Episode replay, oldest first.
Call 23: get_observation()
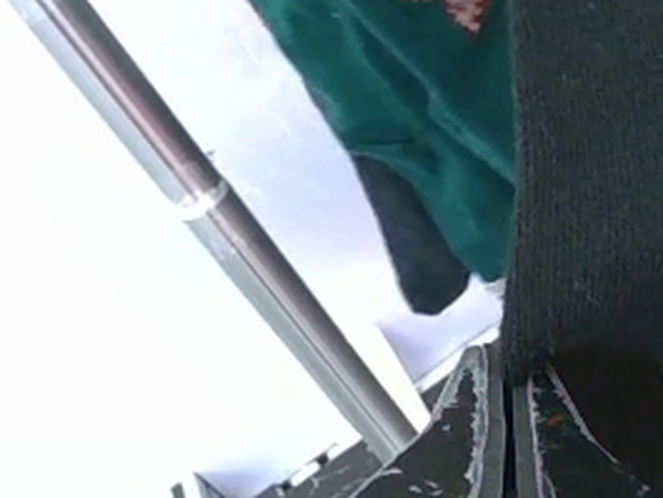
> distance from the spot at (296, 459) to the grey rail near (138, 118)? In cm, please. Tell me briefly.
37.1 cm or so.
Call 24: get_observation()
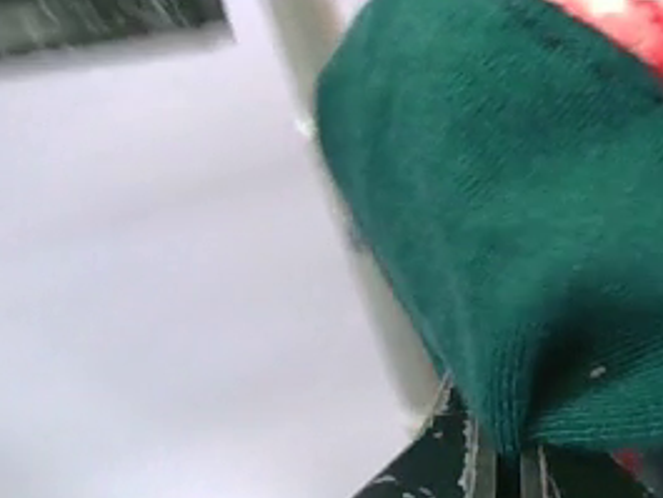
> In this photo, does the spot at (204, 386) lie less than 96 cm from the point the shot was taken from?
yes
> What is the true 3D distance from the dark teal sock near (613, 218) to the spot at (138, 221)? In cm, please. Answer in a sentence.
It's about 47.8 cm.
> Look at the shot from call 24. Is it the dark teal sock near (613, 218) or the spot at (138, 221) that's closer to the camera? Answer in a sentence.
The nearer one is the dark teal sock near (613, 218).
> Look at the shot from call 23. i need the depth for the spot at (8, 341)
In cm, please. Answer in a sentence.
The depth is 63.0 cm.
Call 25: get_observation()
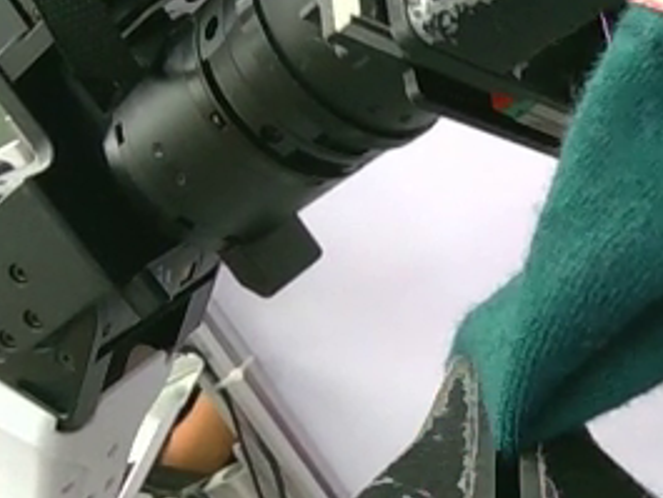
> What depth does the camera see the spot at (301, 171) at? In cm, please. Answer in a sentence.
The camera is 24.0 cm from the spot at (301, 171).
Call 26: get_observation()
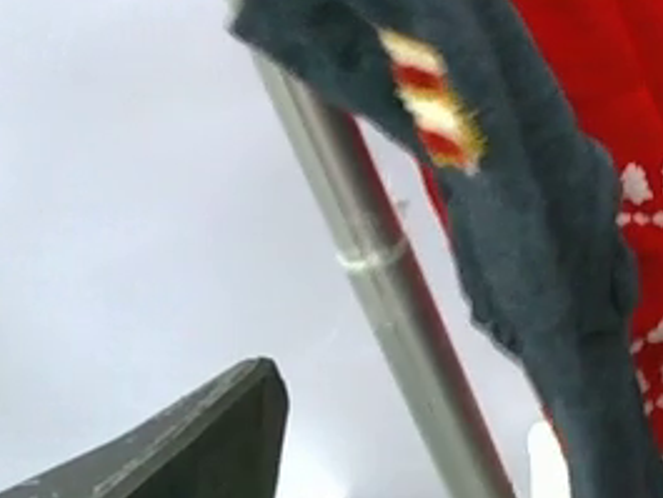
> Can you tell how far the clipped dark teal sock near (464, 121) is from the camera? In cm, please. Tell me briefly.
Looks like 18.5 cm.
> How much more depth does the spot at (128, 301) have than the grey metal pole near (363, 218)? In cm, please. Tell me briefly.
28.1 cm farther.
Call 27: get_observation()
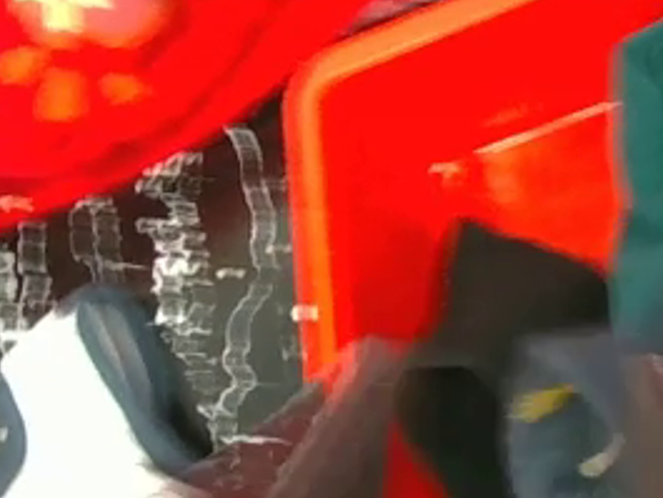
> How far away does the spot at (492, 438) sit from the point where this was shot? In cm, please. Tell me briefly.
Maybe 31.4 cm.
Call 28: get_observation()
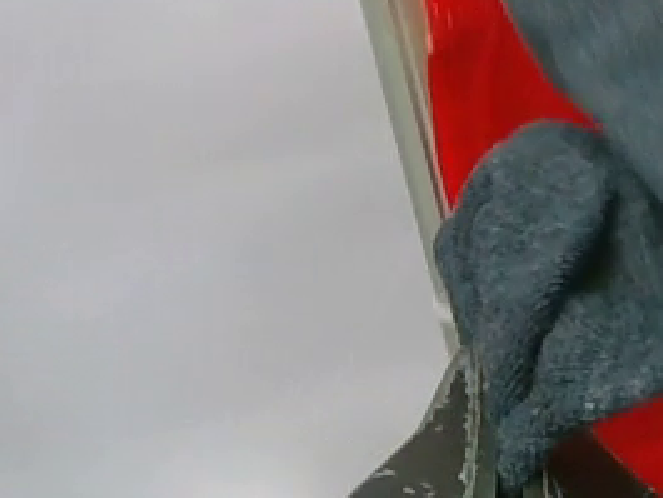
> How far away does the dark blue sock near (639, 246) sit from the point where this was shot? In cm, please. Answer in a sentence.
I'd estimate 9.5 cm.
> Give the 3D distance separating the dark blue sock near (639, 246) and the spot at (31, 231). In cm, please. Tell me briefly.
Just about 51.2 cm.
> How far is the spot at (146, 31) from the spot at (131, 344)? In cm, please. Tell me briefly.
Looks like 18.4 cm.
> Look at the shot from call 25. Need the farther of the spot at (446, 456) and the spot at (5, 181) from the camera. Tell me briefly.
The spot at (5, 181), I'd say.
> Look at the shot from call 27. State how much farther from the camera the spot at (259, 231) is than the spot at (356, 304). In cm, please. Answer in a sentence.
It's 12.4 cm deeper.
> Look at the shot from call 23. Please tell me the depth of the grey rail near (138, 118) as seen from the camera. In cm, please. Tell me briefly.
36.8 cm or so.
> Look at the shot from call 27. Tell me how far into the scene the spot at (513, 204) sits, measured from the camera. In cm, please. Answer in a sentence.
I'd say 37.8 cm.
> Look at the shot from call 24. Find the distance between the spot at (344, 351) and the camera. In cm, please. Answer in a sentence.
Its depth is about 59.6 cm.
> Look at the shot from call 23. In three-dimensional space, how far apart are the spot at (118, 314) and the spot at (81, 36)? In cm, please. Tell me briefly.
approx 31.0 cm
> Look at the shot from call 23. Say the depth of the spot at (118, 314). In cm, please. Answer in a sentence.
I'd estimate 63.7 cm.
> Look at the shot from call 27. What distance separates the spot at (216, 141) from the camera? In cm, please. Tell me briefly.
Roughly 48.5 cm.
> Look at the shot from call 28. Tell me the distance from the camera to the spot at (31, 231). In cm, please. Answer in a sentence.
I'd estimate 57.0 cm.
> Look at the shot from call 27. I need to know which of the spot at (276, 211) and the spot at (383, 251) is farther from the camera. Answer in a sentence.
It would be the spot at (276, 211).
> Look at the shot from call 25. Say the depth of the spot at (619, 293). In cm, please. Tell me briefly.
Maybe 9.5 cm.
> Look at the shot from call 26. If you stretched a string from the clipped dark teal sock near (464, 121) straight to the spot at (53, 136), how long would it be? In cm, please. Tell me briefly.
About 40.1 cm.
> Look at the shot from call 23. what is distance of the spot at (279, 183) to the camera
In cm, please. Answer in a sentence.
The camera is 61.8 cm from the spot at (279, 183).
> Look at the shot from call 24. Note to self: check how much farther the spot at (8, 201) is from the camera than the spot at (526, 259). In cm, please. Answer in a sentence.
That's about 45.2 cm.
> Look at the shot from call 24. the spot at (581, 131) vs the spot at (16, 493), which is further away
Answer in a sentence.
The more distant is the spot at (16, 493).
